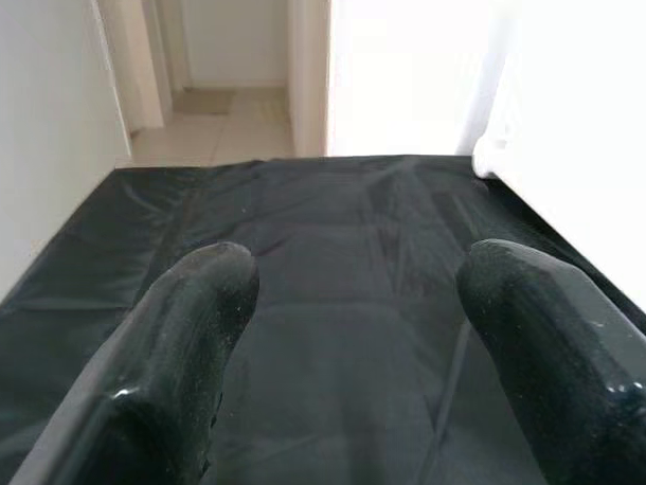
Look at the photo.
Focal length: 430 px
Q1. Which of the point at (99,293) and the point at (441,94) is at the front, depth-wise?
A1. The point at (99,293).

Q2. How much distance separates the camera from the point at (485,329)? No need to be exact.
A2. 0.09 m.

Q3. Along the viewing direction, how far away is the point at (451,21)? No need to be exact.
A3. 0.58 m.

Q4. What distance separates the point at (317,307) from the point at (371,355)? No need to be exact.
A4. 0.06 m.

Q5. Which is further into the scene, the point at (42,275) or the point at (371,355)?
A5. The point at (42,275).

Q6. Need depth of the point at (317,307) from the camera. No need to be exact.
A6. 0.37 m.

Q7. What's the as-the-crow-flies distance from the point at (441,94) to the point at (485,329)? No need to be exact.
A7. 0.59 m.

